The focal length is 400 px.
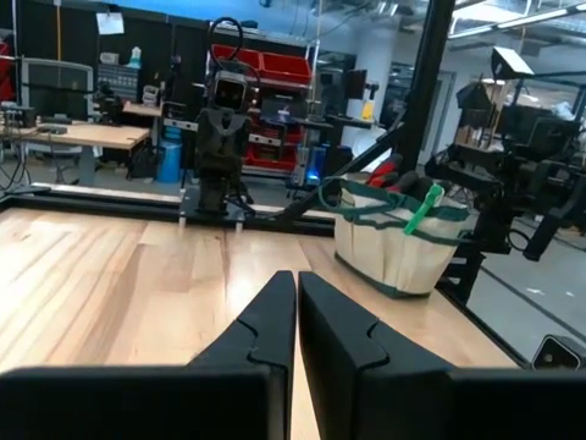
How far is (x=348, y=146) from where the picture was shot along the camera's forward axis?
168.64 inches

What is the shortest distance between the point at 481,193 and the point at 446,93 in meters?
5.16

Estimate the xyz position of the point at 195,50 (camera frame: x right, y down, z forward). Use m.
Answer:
(-1.109, -1.926, 4.428)

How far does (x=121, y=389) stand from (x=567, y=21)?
643.1cm

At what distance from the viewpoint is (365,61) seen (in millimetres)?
4852

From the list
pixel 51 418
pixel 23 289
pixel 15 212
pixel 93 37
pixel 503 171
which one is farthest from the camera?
pixel 93 37

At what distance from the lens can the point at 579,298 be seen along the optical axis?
307.7 centimetres

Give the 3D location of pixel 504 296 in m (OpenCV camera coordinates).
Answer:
(1.489, 0.540, 2.894)

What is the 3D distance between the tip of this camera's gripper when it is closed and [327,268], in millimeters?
550

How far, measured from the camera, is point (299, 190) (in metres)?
4.67

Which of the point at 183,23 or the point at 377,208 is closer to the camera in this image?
the point at 377,208

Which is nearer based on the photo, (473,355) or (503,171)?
(473,355)

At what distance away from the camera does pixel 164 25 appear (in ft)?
14.63

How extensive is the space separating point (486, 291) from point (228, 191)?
2.68 meters

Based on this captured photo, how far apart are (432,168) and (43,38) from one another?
193.93 inches

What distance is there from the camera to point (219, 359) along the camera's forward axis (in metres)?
0.06

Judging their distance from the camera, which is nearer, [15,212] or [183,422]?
[183,422]

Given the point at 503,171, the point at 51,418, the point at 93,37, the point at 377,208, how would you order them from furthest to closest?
1. the point at 93,37
2. the point at 503,171
3. the point at 377,208
4. the point at 51,418

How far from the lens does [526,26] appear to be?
507.5cm

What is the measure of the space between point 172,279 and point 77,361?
19.0 centimetres

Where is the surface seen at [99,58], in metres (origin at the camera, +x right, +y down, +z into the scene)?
(-2.251, -1.883, 4.421)

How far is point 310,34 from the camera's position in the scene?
189.71 inches

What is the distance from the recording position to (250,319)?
75 millimetres

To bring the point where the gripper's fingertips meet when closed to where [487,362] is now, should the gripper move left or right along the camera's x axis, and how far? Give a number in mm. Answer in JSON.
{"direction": "right", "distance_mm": 220}

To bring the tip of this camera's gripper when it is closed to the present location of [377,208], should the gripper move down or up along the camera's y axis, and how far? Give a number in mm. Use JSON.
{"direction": "up", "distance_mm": 37}

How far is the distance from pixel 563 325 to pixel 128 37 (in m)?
4.91

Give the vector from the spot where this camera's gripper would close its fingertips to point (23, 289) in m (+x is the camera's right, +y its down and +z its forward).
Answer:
(-0.317, 0.061, 0.327)
